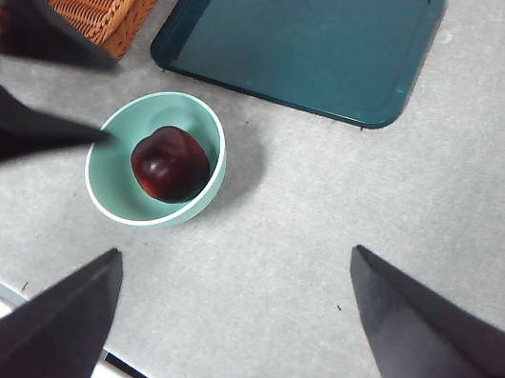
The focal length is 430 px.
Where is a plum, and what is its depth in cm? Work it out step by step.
Position in the image: (171, 164)
Edges: (141, 187), (200, 145)
Span in pixels = sqrt((200 - 141)^2 + (187 - 145)^2) = 72 px
True span: about 6.0 cm
Depth = focal length * true span / span in pixels = 430 * 6.0 / 72 = 35.8 cm
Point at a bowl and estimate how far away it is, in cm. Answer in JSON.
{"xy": [114, 187], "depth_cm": 35.5}
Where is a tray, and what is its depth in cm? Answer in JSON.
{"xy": [306, 34], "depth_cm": 42.5}
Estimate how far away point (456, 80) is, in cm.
36.8
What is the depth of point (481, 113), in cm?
35.0
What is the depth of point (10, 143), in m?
0.24
